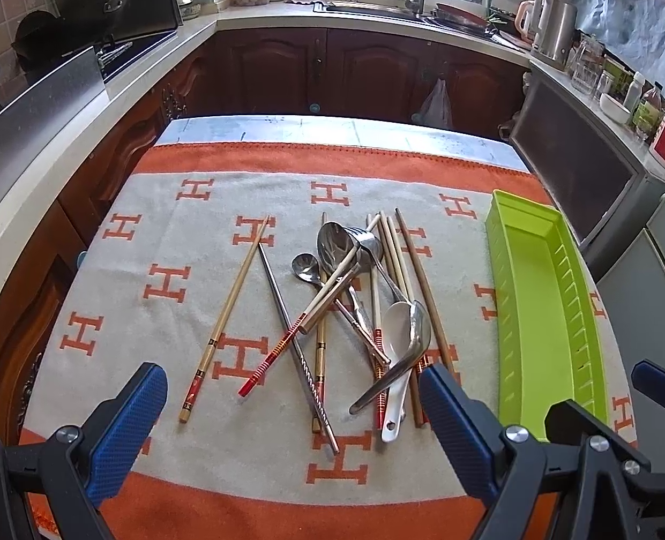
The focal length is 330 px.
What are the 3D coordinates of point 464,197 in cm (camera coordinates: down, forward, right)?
(-10.0, 43.0, 18.8)

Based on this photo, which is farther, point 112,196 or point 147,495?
point 112,196

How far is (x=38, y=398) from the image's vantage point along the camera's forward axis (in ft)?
0.68

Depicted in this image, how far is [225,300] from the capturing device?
0.992 ft

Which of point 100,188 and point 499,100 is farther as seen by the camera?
point 499,100

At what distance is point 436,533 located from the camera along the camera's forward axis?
7.44 inches

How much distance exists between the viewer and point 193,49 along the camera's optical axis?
636 mm

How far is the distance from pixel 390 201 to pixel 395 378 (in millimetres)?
236

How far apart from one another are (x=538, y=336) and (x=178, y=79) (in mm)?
851

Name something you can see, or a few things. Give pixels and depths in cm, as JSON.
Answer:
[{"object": "tray", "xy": [543, 307], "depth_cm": 32.8}, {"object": "cloth", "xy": [174, 253], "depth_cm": 33.0}, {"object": "utensils", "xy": [345, 307], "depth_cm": 31.1}]

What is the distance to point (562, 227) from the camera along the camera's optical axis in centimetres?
36.2

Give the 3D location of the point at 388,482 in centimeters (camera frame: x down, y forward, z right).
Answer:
(16.5, 21.7, 4.8)

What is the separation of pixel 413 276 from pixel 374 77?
0.89m

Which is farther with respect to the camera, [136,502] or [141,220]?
[141,220]

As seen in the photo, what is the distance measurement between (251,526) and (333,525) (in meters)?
0.06

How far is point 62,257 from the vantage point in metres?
0.33

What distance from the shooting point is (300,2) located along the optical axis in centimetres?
97.0

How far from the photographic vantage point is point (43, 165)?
0.27 meters
